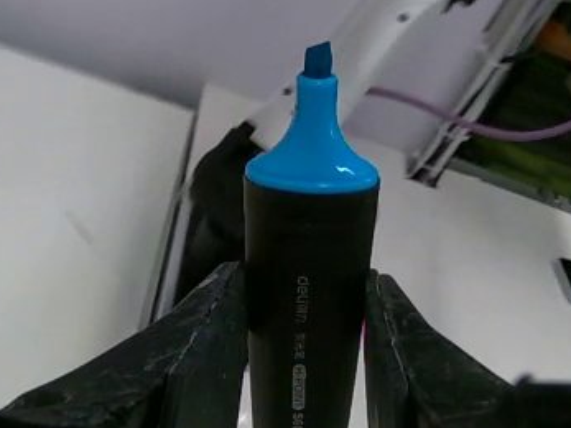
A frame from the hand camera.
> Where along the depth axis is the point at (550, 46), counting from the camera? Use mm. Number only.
2226
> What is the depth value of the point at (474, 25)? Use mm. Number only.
733
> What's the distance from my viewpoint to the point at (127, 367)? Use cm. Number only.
8.5
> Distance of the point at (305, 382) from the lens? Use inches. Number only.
3.3
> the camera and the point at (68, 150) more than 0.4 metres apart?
Yes
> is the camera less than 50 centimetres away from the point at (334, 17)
No
